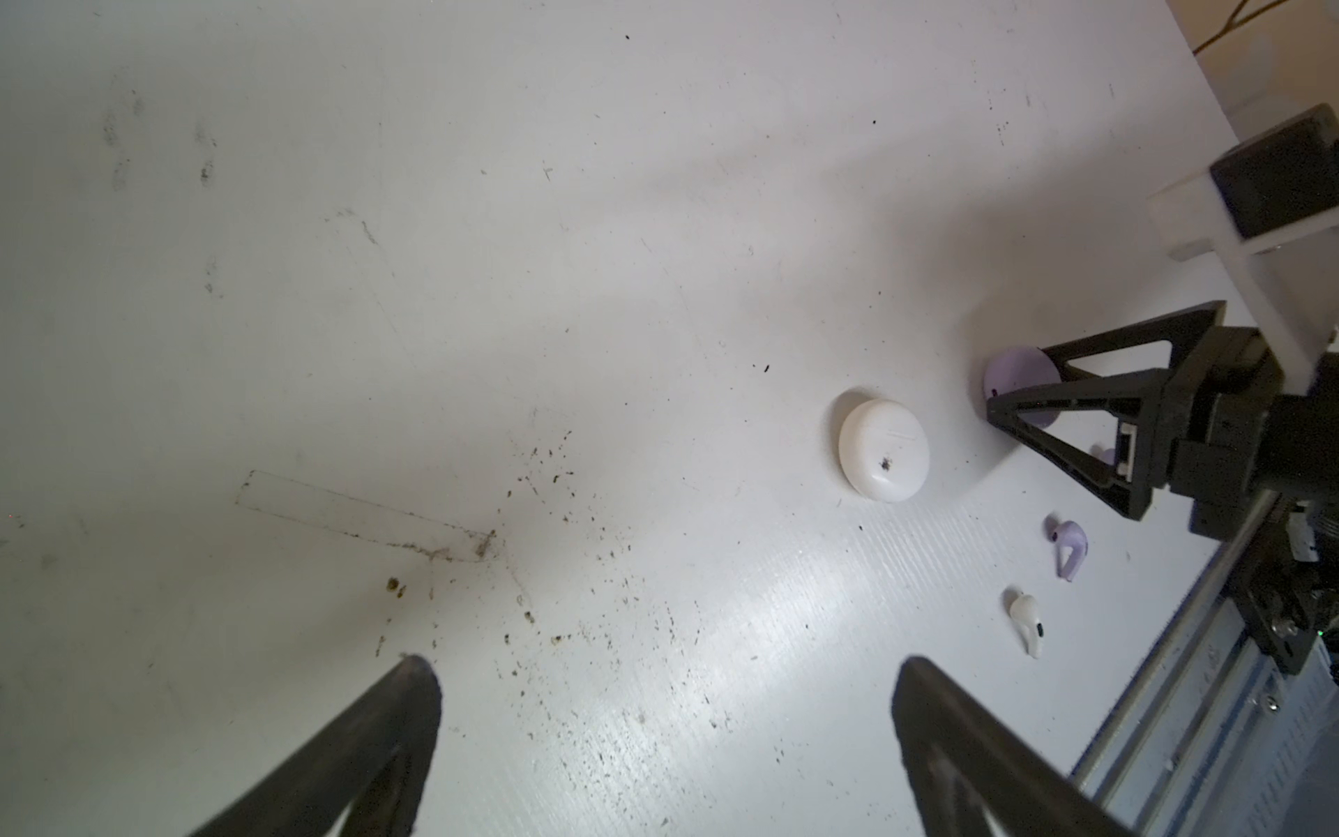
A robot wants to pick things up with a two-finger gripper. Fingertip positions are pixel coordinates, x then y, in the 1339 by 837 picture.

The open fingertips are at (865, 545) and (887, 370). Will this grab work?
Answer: Yes

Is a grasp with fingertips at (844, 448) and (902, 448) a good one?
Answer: No

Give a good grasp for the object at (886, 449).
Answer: [[860, 383], [889, 523]]

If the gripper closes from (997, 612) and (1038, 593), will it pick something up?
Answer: Yes

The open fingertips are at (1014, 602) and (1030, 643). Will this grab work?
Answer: No

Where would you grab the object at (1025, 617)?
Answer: [[992, 610], [1043, 595]]

